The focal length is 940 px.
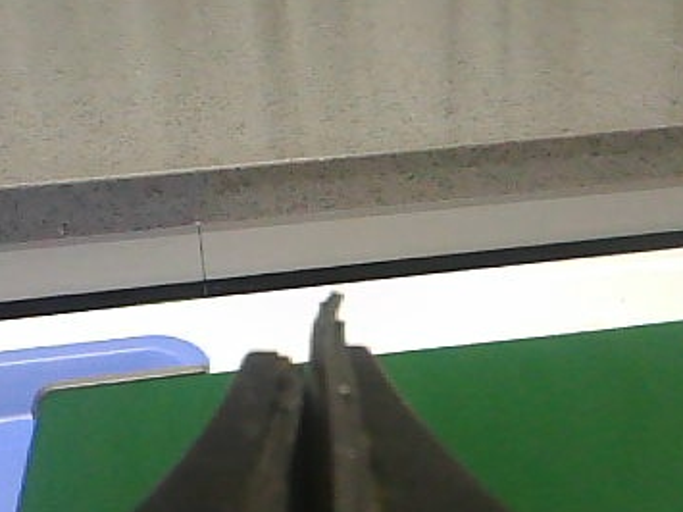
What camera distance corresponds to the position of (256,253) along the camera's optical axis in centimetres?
61.9

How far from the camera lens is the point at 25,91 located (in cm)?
71.0

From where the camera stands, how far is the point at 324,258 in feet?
2.062

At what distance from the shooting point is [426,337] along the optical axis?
22.81 inches

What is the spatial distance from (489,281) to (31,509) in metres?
0.346

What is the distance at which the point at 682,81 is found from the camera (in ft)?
2.203

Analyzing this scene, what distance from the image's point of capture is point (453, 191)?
610mm

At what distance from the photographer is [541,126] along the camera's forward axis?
24.27 inches

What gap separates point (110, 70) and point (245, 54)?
0.111 metres

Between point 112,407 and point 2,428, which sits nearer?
point 112,407

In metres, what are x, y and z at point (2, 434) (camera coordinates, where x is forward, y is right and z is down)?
(0.509, -0.182, 0.095)

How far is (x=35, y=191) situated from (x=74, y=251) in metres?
0.050

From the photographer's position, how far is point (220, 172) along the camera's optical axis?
1.902 feet

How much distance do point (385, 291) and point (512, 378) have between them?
199 mm

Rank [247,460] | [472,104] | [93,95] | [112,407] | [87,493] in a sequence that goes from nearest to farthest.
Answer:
[247,460], [87,493], [112,407], [472,104], [93,95]

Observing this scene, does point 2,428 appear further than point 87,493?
Yes

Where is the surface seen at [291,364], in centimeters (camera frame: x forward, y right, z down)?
(11.4, -0.6, 1.3)

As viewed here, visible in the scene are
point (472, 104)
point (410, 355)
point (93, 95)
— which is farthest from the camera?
point (93, 95)

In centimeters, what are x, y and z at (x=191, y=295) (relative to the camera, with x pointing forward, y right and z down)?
(63.2, -10.1, 2.6)

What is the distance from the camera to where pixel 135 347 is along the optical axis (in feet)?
1.727

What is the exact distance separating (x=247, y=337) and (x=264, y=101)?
188 mm

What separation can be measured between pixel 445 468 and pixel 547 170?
21.35 inches

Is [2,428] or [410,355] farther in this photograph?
[2,428]
